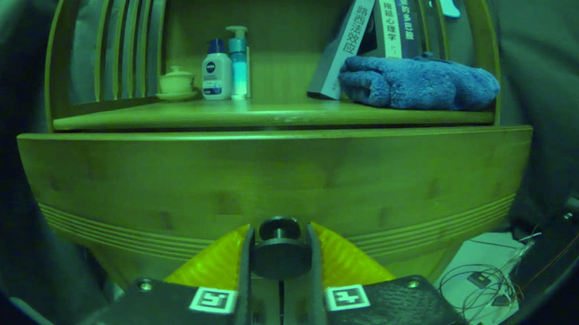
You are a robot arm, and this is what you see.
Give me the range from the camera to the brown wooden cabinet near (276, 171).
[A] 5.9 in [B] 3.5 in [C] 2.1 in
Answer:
A
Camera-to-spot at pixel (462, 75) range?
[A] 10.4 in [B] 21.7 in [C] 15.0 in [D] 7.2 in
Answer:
D
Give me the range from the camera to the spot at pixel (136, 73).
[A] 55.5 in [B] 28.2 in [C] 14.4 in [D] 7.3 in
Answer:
C
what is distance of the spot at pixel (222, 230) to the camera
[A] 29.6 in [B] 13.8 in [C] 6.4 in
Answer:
C
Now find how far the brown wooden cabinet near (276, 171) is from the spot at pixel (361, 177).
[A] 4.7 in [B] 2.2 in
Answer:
B
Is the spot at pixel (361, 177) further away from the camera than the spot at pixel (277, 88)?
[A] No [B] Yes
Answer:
A
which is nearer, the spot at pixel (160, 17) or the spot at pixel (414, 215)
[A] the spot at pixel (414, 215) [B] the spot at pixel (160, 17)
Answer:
A
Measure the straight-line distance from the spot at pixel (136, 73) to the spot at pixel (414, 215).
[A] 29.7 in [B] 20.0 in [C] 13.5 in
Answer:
B
